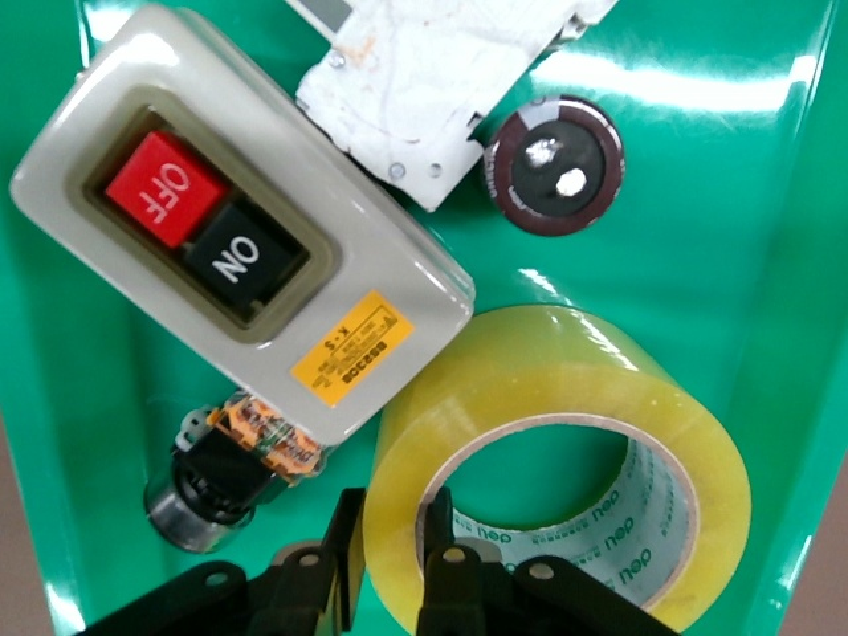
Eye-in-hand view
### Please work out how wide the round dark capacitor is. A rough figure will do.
approximately 29 mm

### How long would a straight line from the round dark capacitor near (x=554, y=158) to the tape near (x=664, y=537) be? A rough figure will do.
approximately 122 mm

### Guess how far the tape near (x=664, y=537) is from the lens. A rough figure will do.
approximately 159 mm

